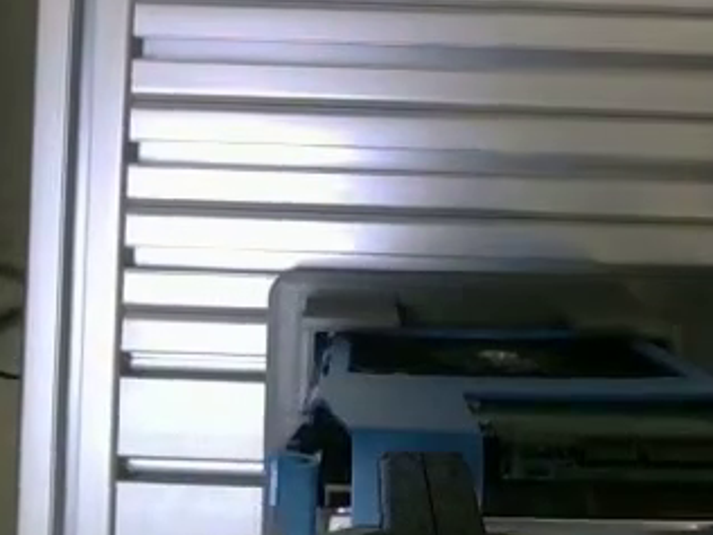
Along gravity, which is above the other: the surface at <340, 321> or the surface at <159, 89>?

the surface at <340, 321>

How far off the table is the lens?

~336 millimeters

